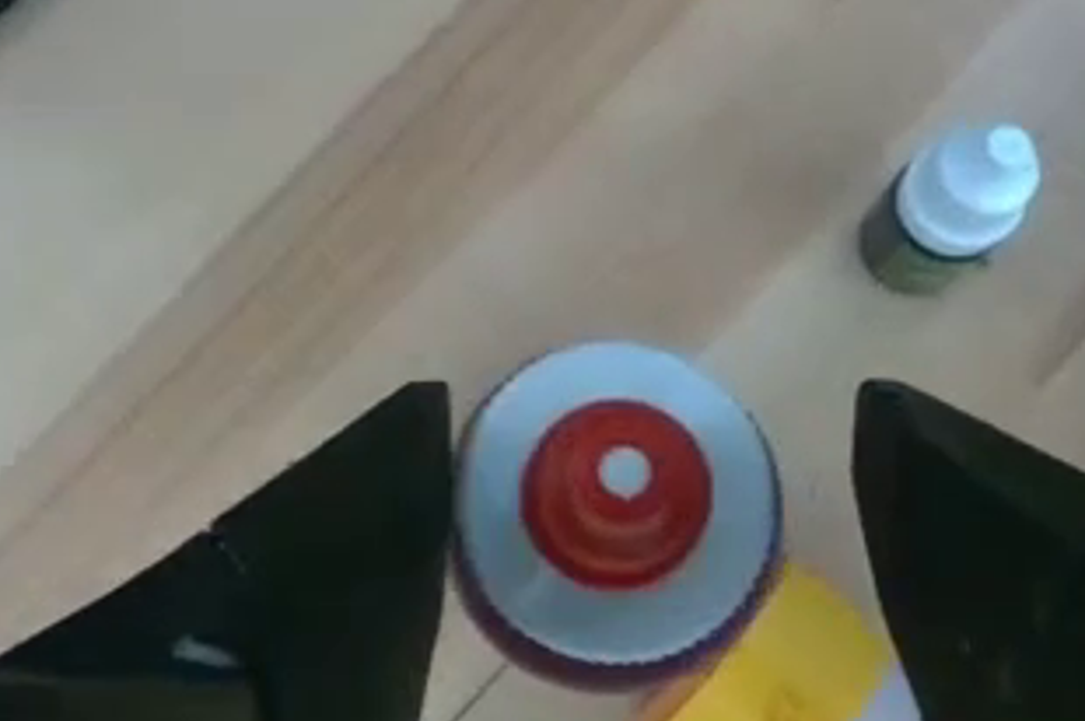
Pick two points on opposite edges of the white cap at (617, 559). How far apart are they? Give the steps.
Actual size: about 2.9 cm
Opposite edges: (617, 341), (617, 691)
Size in pixels = 691 - 341 = 350 px
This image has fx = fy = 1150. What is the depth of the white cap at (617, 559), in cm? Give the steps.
Depth = focal length * actual size / size in pixels = 1150 * 2.9 / 350 = 9.5 cm
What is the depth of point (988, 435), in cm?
9.5
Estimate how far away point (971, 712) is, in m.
0.087
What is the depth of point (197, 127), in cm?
20.6
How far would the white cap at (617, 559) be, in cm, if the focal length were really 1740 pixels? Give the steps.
Depth = focal length * actual size / size in pixels = 1740 * 2.9 / 350 = 14.4 cm
